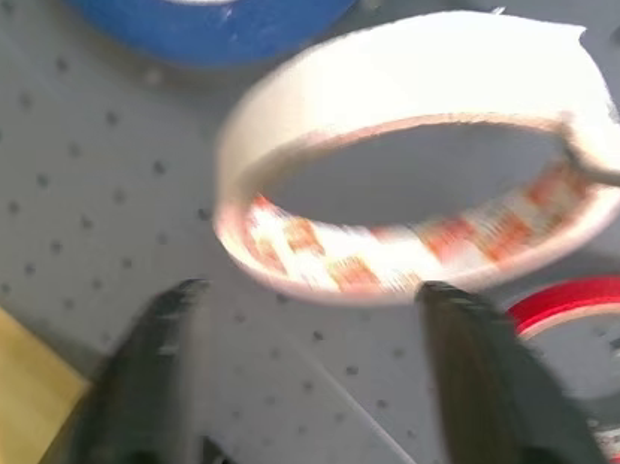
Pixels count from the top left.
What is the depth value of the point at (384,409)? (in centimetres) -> around 27.3 cm
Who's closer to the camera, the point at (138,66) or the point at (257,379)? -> the point at (138,66)
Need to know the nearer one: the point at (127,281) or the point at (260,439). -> the point at (127,281)
